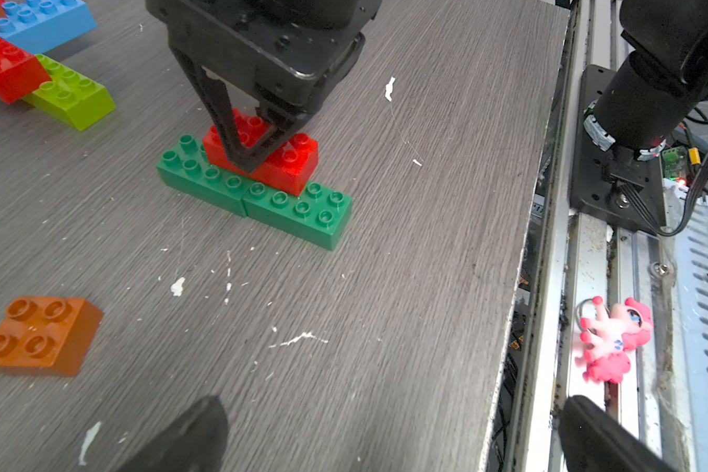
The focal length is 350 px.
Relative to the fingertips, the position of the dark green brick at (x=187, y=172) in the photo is higher.
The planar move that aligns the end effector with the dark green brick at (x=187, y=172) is 13.0 centimetres left and 1.1 centimetres up.
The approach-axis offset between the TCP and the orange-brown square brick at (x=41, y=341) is 6.1 centimetres.
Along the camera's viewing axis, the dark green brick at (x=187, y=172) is 22.8 centimetres out.
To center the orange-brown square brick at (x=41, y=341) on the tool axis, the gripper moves 16.4 centimetres left and 3.5 centimetres down.
